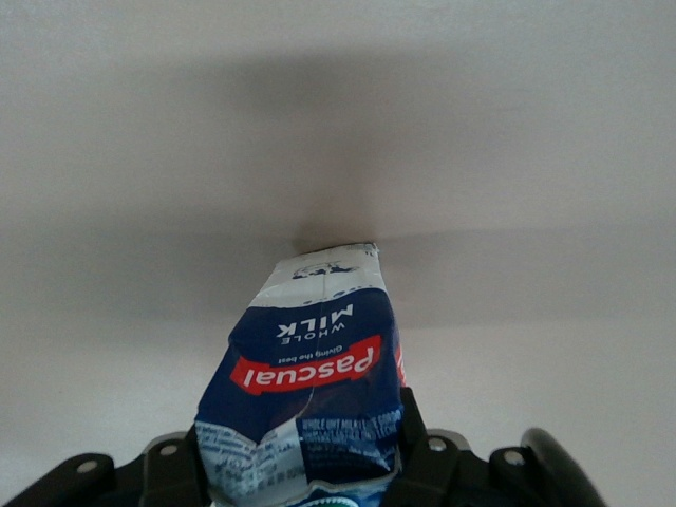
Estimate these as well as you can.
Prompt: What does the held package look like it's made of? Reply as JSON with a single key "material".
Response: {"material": "coated paperboard"}

Prompt: How far apart, point to point, are the spot at pixel (148, 183) and the carton at (313, 364)?
Response: Somewhere around 21.2 cm.

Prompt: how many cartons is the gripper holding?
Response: Just one.

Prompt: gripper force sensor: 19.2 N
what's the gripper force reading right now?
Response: The gripper force sensor reads 19.2 N.

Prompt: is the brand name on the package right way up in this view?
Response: No, the brand name appears upside down.

